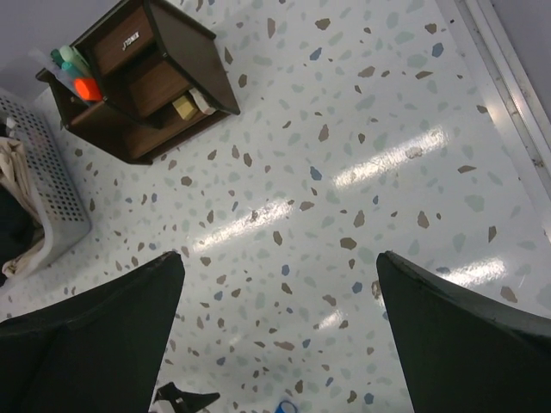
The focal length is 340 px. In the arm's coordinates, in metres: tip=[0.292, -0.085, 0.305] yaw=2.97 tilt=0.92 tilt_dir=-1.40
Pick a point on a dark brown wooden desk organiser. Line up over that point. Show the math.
Dark brown wooden desk organiser: pixel (119, 122)
Going straight down, the gripper lands at: (377, 219)
Offset right in the picture ≈ -0.343 m
Offset up in the picture ≈ 0.133 m
Picture right, in the arm's axes = (cos(yaw), sin(yaw)) = (cos(2.97), sin(2.97)) = (-0.985, 0.171)
Picture up, in the arm's axes = (-sin(yaw), cos(yaw)) = (-0.171, -0.985)
Move = offset right × picture right + offset up × picture up = -0.343 × (-0.985, 0.171) + 0.133 × (-0.171, -0.985) = (0.315, -0.190) m
Target = tip + move = (0.292, -0.085) + (0.315, -0.190) = (0.607, -0.275) m
Distance to move = √(0.315² + (-0.190)²) = 0.368 m
Lined up already (within 0.02 m)? 0.368 ≥ 0.02, so no
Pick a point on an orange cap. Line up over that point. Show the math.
Orange cap: pixel (87, 88)
Going straight down, the gripper lands at: (377, 219)
Offset right in the picture ≈ -0.310 m
Offset up in the picture ≈ 0.155 m
Picture right, in the arm's axes = (cos(yaw), sin(yaw)) = (cos(2.97), sin(2.97)) = (-0.985, 0.171)
Picture up, in the arm's axes = (-sin(yaw), cos(yaw)) = (-0.171, -0.985)
Move = offset right × picture right + offset up × picture up = -0.310 × (-0.985, 0.171) + 0.155 × (-0.171, -0.985) = (0.279, -0.206) m
Target = tip + move = (0.292, -0.085) + (0.279, -0.206) = (0.571, -0.291) m
Distance to move = √(0.279² + (-0.206)²) = 0.347 m
Lined up already (within 0.02 m)? 0.347 ≥ 0.02, so no
